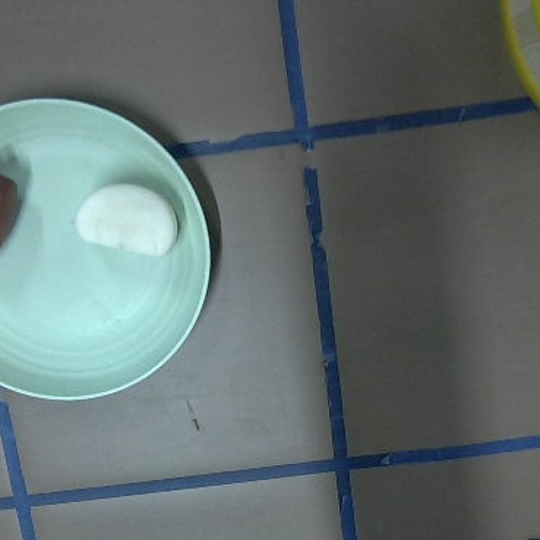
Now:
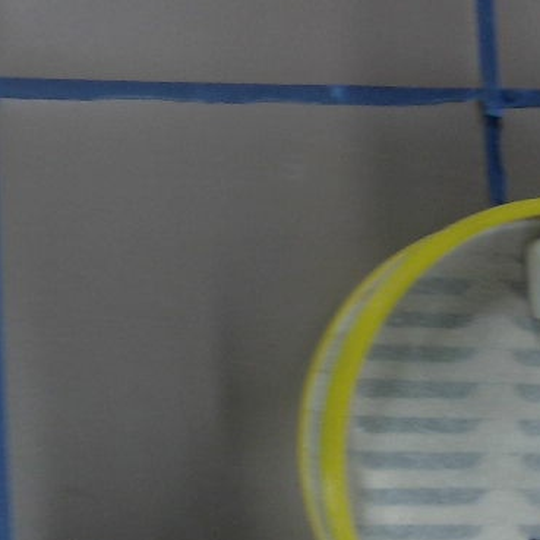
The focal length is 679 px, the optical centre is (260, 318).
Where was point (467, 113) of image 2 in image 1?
out of view
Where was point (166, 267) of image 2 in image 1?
out of view
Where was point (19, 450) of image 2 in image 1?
[308, 12]
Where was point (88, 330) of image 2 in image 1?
out of view
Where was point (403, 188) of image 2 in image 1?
out of view
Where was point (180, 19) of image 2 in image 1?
out of view
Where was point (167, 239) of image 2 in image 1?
out of view
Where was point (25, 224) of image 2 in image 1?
out of view
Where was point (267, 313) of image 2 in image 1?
out of view
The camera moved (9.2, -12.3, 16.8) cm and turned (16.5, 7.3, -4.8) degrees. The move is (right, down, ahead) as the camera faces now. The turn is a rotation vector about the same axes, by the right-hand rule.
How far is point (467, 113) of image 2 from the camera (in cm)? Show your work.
In image 1: out of view, so can't triangulate
Depth by eye ≈ 34.1 cm
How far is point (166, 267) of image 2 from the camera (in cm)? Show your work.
In image 1: out of view, so can't triangulate
Depth by eye ≈ 31.8 cm
